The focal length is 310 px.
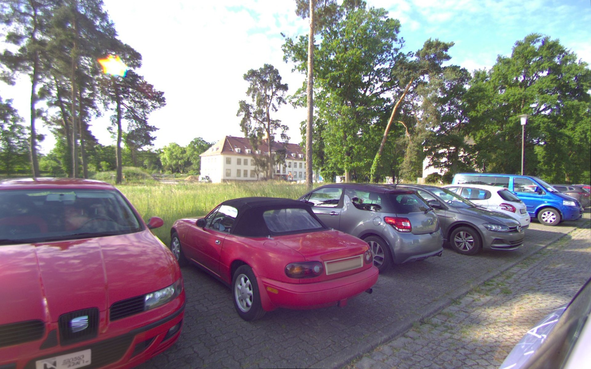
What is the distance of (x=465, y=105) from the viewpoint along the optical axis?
50284mm

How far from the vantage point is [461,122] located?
4922cm

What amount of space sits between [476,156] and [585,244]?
51993 mm

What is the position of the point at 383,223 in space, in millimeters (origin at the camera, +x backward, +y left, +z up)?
(-5026, -1518, -665)

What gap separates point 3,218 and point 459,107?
183 feet

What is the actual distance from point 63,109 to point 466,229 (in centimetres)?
5018

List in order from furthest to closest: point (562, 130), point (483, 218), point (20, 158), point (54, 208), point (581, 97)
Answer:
1. point (20, 158)
2. point (581, 97)
3. point (562, 130)
4. point (483, 218)
5. point (54, 208)

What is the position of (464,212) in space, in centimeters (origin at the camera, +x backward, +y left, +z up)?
(-680, -384, -68)

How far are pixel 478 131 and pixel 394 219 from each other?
58726 mm

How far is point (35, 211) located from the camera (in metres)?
4.18

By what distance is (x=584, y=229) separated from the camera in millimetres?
10783

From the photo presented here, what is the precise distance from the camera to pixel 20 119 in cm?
7721

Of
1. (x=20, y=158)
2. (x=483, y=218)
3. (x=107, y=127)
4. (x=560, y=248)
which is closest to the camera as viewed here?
(x=483, y=218)

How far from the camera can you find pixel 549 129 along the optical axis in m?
47.6

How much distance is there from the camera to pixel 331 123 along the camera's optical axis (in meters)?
47.0

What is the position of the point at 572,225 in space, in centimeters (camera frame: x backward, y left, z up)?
(-1156, -1062, -163)

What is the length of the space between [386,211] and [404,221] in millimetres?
314

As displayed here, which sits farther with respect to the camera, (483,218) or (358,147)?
(358,147)

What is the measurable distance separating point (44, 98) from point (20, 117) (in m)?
48.0

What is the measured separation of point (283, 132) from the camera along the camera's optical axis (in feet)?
185

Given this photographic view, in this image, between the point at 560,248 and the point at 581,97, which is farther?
the point at 581,97

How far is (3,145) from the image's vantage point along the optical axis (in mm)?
73785

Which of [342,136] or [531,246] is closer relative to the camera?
[531,246]
